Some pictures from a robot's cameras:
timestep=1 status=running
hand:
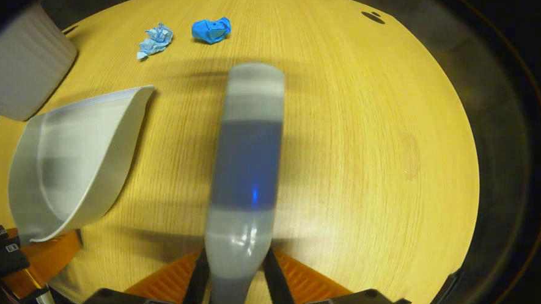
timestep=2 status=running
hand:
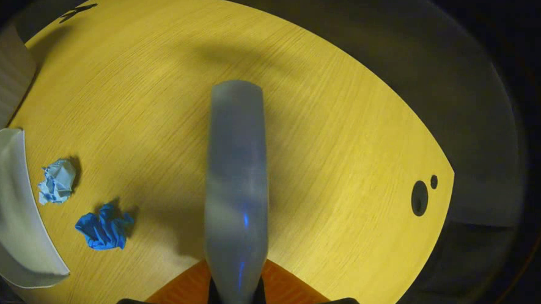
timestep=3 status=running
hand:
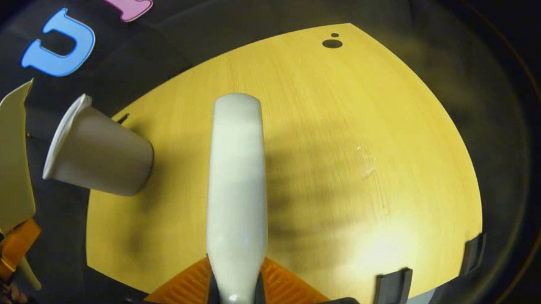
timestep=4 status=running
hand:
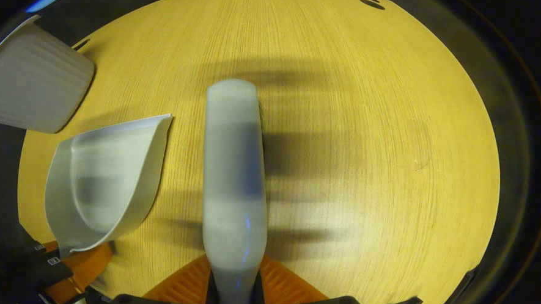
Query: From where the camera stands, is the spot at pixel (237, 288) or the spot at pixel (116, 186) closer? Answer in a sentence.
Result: In this photo, of the spot at pixel (237, 288) and the spot at pixel (116, 186), the one closer to the camera is the spot at pixel (237, 288).
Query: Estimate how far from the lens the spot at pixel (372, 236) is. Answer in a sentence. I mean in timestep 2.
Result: The spot at pixel (372, 236) appears at a camera distance of 7.3 inches.
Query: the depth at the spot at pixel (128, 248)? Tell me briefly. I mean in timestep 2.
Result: The spot at pixel (128, 248) sits 4.7 inches from the camera.
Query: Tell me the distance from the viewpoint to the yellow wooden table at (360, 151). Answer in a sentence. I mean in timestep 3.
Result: Seen from the camera, the yellow wooden table at (360, 151) lies at a depth of 12.1 inches.
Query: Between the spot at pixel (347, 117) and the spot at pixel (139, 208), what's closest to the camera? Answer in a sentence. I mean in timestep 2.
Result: Depth-wise, of the spot at pixel (347, 117) and the spot at pixel (139, 208), the nearer is the spot at pixel (139, 208).
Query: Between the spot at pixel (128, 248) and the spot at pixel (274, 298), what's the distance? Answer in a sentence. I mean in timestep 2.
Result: A string stretched from the spot at pixel (128, 248) to the spot at pixel (274, 298) would measure 5.5 inches.
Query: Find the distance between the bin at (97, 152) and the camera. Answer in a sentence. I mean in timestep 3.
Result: The bin at (97, 152) has a depth from the camera of 11.1 inches.
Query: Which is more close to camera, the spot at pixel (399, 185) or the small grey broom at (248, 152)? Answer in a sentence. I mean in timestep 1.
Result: Between the spot at pixel (399, 185) and the small grey broom at (248, 152), the one more in the foreground is the small grey broom at (248, 152).
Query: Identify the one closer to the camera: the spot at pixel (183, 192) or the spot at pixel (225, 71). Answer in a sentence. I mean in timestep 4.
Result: Comparing the spot at pixel (183, 192) and the spot at pixel (225, 71), the smaller distance from the camera belongs to the spot at pixel (183, 192).
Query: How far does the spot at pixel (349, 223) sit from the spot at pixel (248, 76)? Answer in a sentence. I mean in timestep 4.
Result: The vector from the spot at pixel (248, 76) to the spot at pixel (349, 223) has a length of 7.3 inches.
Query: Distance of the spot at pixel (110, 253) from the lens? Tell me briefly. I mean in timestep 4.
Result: The spot at pixel (110, 253) sits 5.5 inches from the camera.
